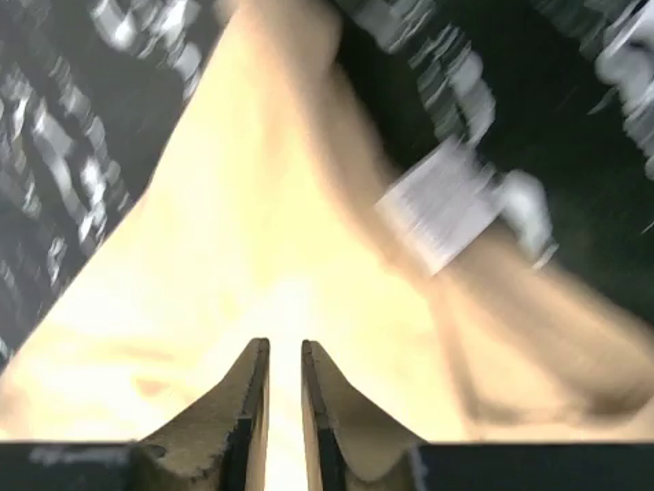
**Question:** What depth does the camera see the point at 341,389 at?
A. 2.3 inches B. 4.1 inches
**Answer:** B. 4.1 inches

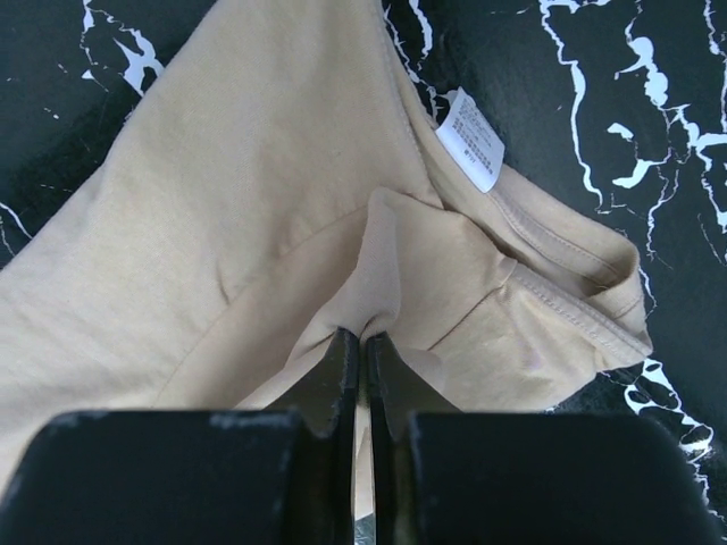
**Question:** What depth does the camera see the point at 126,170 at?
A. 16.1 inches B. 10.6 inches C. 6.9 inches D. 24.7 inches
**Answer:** C. 6.9 inches

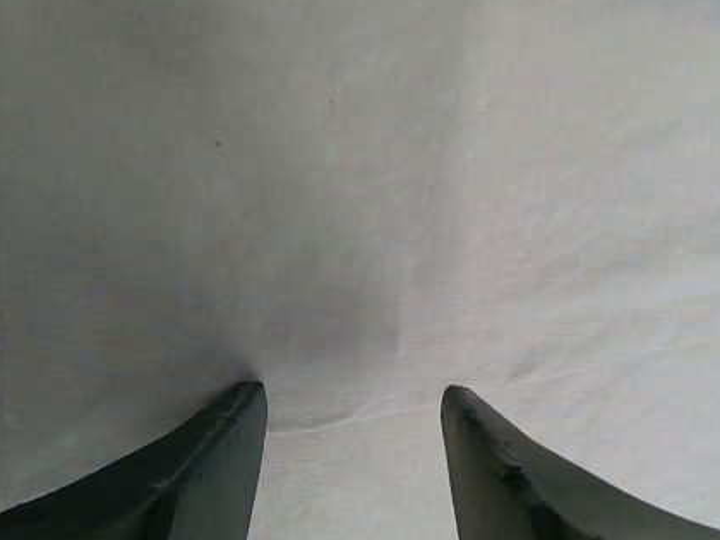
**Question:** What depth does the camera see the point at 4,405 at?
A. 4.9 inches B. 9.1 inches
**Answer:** A. 4.9 inches

